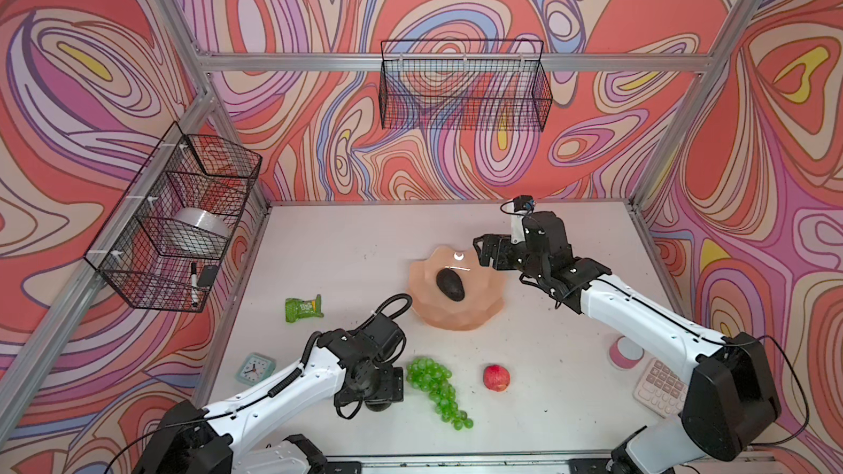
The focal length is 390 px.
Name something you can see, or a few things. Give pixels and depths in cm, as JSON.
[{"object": "silver tape roll", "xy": [190, 231], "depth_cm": 70.8}, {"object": "side wire basket", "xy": [168, 238], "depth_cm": 72.6}, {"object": "back wire basket", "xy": [488, 85], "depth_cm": 100.0}]
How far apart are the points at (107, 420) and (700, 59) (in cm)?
141.4
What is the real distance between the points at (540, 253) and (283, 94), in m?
0.77
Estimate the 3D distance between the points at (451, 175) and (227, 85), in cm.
64.1
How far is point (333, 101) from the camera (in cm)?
101.4
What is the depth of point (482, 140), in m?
1.12
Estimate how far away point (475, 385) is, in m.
0.88
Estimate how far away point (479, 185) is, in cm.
124.6
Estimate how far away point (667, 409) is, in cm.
82.4
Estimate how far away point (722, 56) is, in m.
0.90
